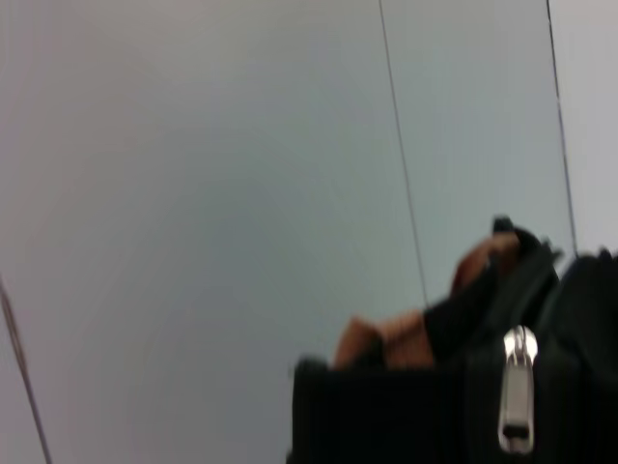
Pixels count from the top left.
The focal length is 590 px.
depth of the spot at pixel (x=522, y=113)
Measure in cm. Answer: 73.0 cm
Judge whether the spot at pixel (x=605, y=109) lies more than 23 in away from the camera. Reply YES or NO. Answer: YES
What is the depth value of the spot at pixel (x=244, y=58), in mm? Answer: 433 mm
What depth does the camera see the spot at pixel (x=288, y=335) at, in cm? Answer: 45.3 cm
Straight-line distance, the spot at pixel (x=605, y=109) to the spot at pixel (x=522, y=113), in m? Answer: 0.206 m
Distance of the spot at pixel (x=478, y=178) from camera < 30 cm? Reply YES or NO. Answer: NO
